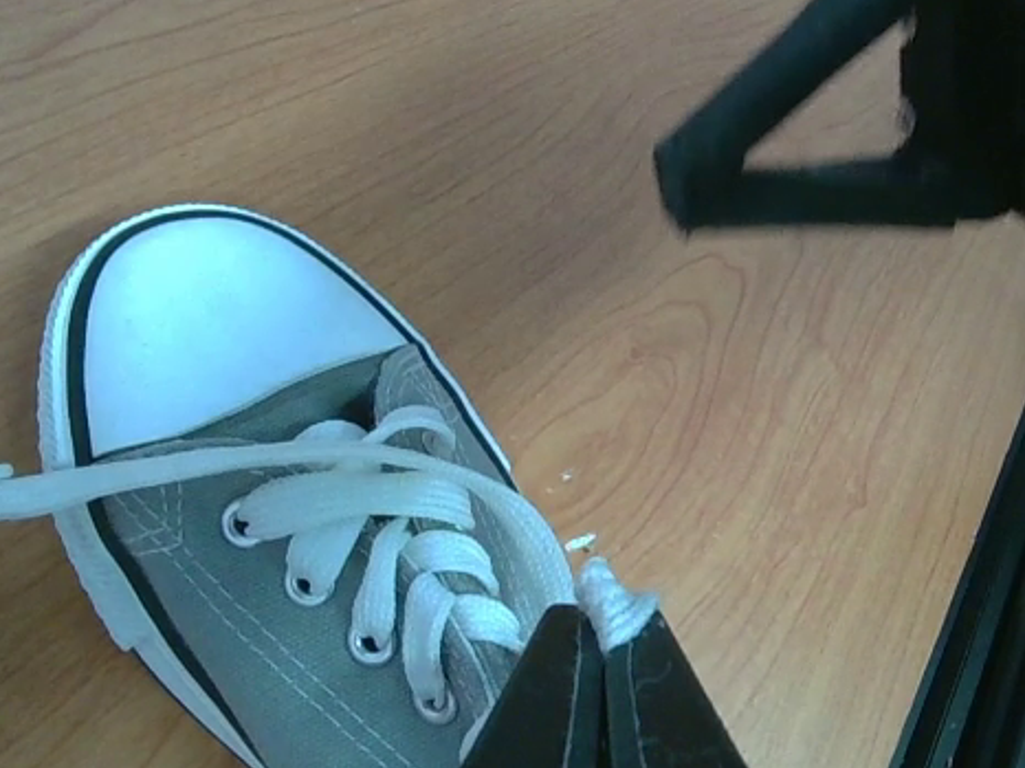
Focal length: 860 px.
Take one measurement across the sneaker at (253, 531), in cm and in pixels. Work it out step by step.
True span ~ 8.9 cm
Edge pixels: (145, 662), (417, 335)
Span in pixels = sqrt((417 - 145)**2 + (662 - 335)**2) = 425 px
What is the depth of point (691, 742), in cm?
6.4
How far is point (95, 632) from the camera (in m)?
0.179
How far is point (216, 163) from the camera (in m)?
0.243
